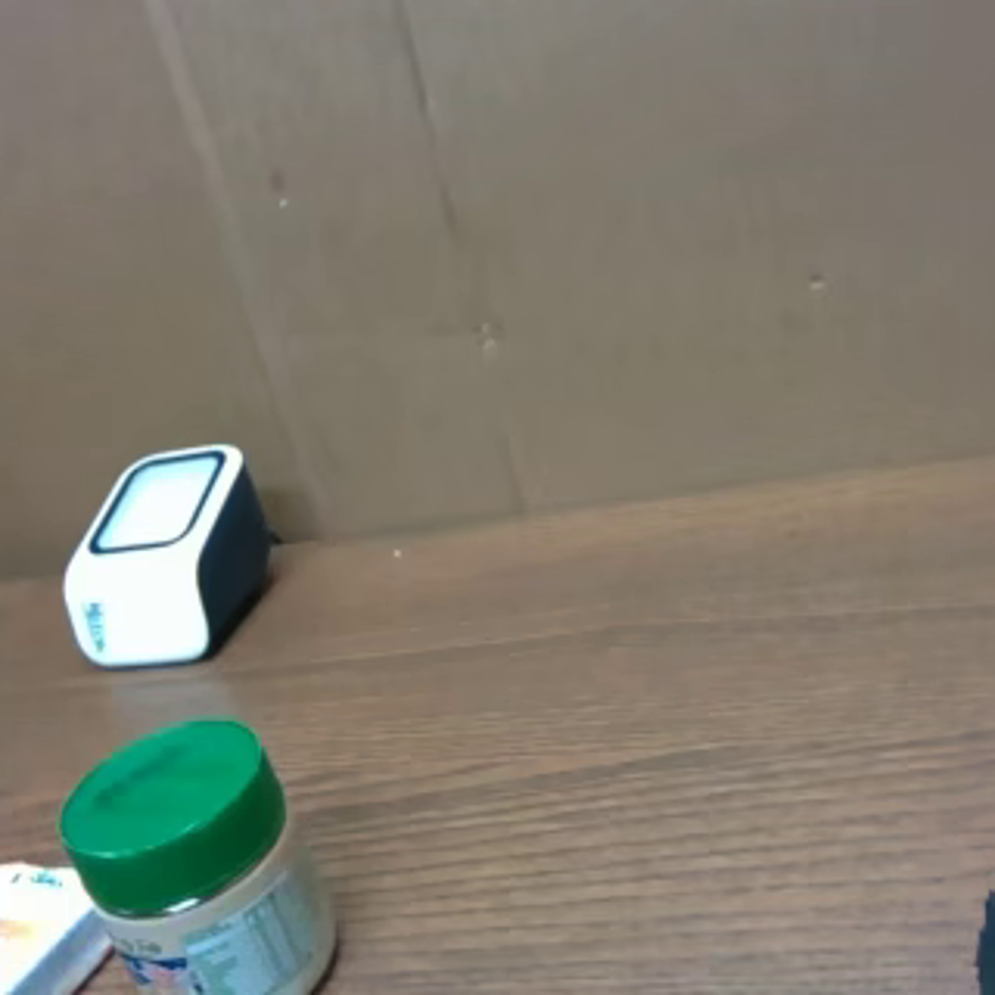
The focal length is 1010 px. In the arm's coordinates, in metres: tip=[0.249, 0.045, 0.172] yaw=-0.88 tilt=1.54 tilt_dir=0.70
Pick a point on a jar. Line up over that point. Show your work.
Jar: pixel (181, 841)
Spot straight below the gripper: below the picture
Offset right in the picture ~ -0.120 m
Offset up in the picture ~ 0.154 m
Picture right, in the arm's axes = (cos(yaw), sin(yaw)) = (cos(-0.88), sin(-0.88)) = (0.637, -0.771)
Picture up, in the arm's axes = (-sin(yaw), cos(yaw)) = (0.771, 0.637)
Move = offset right * picture right + offset up * picture up = -0.120 * (0.637, -0.771) + 0.154 * (0.771, 0.637) = (0.042, 0.191) m
Goal = tip + move = (0.249, 0.045) + (0.042, 0.191) = (0.291, 0.236) m
Length of the move = sqrt(0.042**2 + 0.191**2) = 0.196 m
Already lined up (within 0.02 m)? 0.196 >= 0.02, so no
